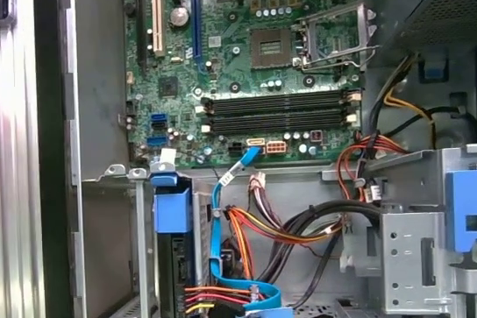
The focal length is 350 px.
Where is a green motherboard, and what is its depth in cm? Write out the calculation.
Pixel: (218, 85)
Edge pixels: (126, 78), (359, 78)
Size in pixels = 359 - 126 = 233 px
Physical size: about 24.1 cm
Distance from the camera = focal length * physical size / size in pixels = 350 * 24.1 / 233 = 36.2 cm
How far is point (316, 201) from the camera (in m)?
0.362
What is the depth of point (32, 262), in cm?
42.7
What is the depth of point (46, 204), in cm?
23.1
